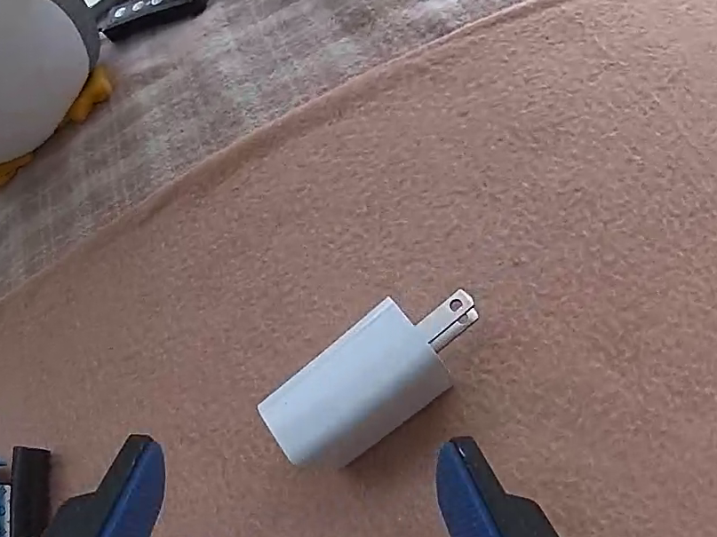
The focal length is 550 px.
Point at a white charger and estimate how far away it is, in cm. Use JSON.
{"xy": [354, 390], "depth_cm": 13.5}
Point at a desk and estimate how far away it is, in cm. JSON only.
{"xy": [697, 239], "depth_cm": 14.0}
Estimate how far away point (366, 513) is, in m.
0.16
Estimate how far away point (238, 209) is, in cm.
21.0
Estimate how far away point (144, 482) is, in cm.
10.1
